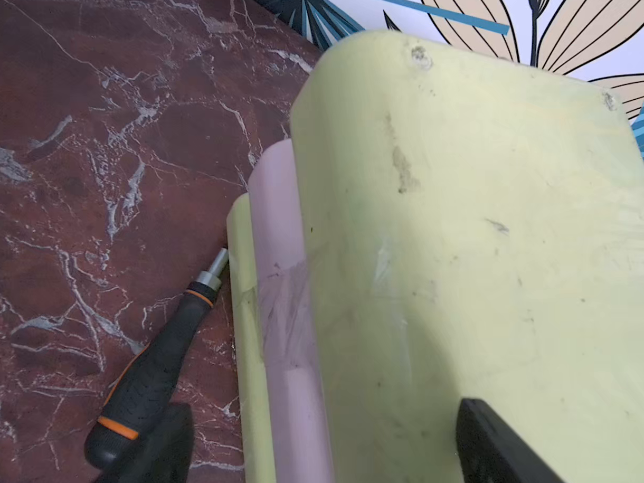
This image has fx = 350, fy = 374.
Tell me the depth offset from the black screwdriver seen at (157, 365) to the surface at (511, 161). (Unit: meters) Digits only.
-0.109
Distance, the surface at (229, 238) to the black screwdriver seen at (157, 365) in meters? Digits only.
0.099
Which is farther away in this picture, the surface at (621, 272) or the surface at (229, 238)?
surface at (229, 238)
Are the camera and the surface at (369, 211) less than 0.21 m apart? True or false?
true
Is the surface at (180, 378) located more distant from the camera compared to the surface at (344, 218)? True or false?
true
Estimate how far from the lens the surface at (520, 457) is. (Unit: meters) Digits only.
0.075
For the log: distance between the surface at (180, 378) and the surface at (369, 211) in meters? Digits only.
0.227
